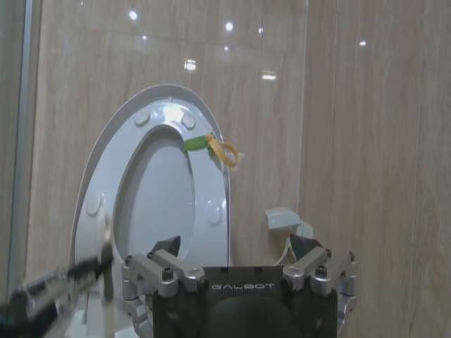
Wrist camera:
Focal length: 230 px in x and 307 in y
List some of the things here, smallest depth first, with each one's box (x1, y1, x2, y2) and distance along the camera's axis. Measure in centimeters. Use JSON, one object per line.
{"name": "green and yellow strap", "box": [184, 134, 238, 168], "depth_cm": 59.5}
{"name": "white toilet", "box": [66, 84, 230, 337], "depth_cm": 63.1}
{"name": "white plastic wall fixture", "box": [264, 207, 314, 238], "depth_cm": 81.4}

